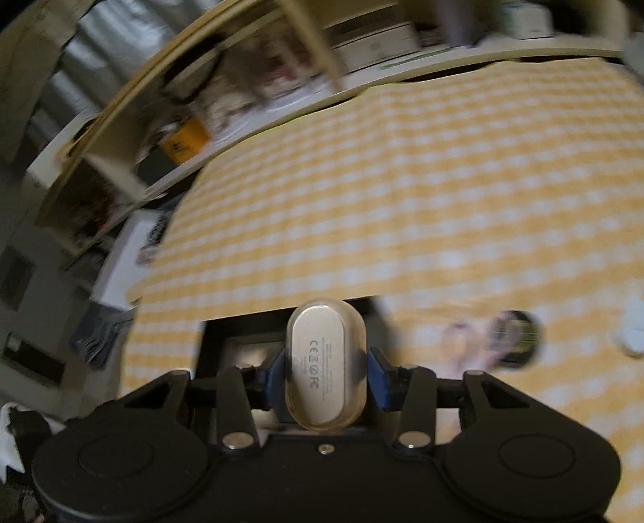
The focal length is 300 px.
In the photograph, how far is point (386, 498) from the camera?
38 mm

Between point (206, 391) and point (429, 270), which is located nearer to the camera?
point (206, 391)

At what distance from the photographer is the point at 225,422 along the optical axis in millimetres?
60

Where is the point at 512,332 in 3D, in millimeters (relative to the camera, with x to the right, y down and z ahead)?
(164, 59, 216)

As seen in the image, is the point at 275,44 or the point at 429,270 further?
the point at 275,44

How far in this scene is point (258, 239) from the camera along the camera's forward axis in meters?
0.438

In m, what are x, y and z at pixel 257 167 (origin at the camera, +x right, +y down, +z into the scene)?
(-0.122, -0.179, 0.544)

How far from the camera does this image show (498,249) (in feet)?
0.899

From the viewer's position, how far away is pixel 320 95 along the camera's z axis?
1.842ft

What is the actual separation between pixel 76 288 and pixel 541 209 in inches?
99.93

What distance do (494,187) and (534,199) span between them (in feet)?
0.172

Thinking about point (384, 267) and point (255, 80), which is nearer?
point (384, 267)

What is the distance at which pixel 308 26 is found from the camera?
0.428m

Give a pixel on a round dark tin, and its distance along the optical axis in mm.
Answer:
[516,338], 212 mm

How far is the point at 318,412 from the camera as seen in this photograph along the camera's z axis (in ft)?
0.399

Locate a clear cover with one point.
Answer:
[325, 362]

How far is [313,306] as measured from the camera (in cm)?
13.9

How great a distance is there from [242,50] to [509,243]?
669mm

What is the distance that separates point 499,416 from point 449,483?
26 mm
